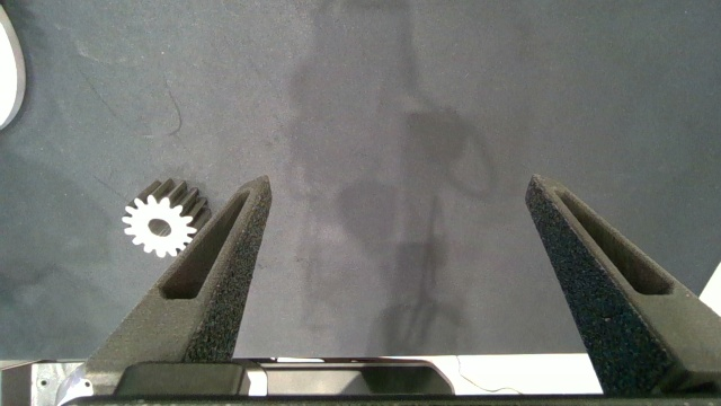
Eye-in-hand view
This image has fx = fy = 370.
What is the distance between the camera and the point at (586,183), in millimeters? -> 286 millimeters, roughly.
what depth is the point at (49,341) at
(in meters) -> The point at (49,341) sits about 0.342 meters away.
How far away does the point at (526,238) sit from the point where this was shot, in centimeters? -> Somewhere near 30.9 centimeters.
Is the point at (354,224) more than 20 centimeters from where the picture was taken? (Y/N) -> Y
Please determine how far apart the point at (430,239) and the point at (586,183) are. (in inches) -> Close to 5.1 inches.
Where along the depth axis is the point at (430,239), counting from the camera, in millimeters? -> The point at (430,239) sits about 306 millimeters away.
